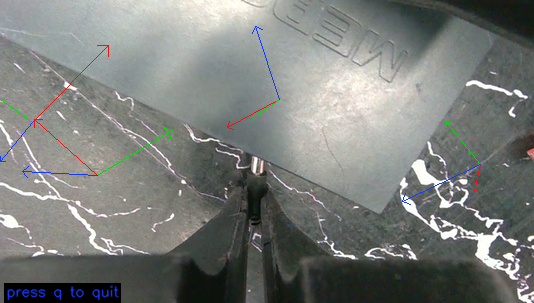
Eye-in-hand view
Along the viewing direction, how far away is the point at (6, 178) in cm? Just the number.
13.9

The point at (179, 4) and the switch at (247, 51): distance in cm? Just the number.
2.5

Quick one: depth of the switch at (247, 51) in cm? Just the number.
10.8

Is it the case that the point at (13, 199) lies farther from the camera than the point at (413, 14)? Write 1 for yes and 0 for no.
1

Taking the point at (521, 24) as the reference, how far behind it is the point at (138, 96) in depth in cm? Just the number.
3.5

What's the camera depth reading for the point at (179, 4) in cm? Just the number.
10.3

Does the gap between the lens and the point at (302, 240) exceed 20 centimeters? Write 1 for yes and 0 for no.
0

